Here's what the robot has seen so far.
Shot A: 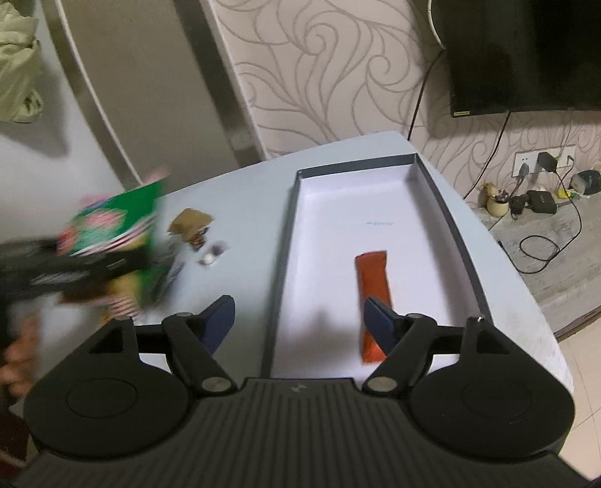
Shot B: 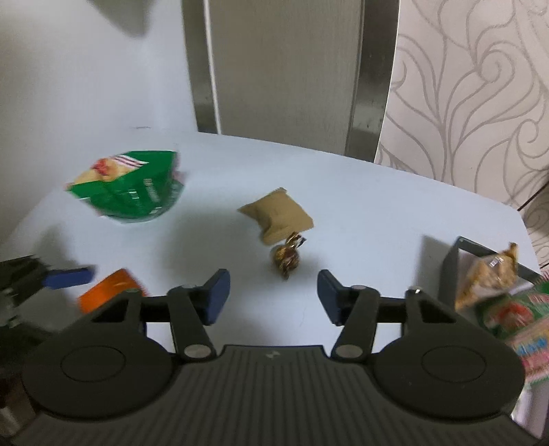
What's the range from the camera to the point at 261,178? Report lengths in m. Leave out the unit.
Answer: 0.340
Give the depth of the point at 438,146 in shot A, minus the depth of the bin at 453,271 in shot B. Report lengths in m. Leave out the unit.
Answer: 0.464
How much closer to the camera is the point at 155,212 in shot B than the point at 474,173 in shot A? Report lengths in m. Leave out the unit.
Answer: 0.433
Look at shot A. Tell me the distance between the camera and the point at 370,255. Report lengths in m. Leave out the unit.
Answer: 0.282
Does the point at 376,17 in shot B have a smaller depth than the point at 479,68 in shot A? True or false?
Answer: true
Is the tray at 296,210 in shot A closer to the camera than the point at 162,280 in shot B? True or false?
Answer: false
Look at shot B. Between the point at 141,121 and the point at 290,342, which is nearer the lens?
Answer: point at 290,342
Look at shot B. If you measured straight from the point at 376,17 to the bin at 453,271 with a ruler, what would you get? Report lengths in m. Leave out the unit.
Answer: 0.348
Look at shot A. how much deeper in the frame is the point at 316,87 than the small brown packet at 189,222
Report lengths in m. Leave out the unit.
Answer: 0.154
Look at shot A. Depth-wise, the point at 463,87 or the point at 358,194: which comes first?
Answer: point at 358,194
